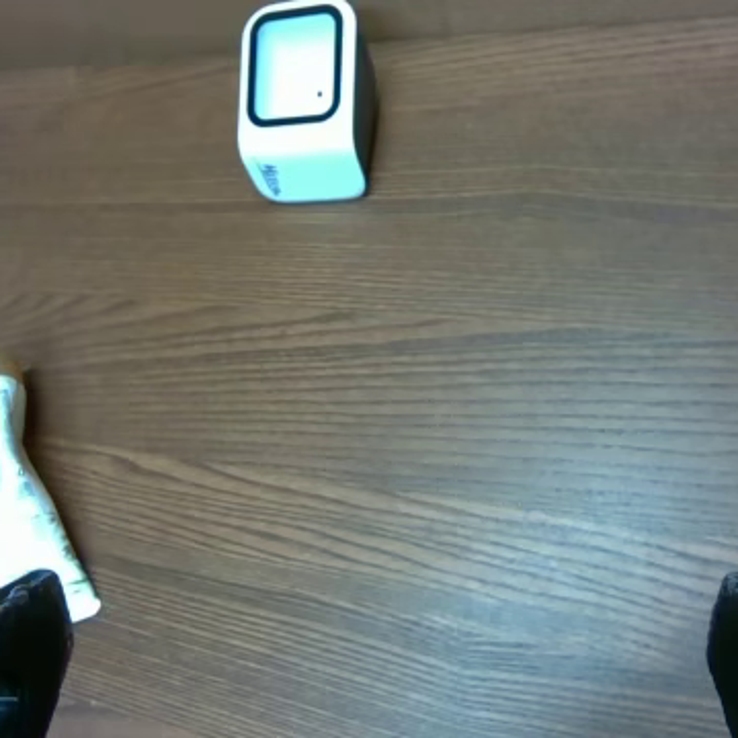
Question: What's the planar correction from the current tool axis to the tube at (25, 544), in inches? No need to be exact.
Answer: 9 in left, 9 in down

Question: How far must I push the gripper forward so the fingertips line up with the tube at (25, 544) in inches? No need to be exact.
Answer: Around 11 in

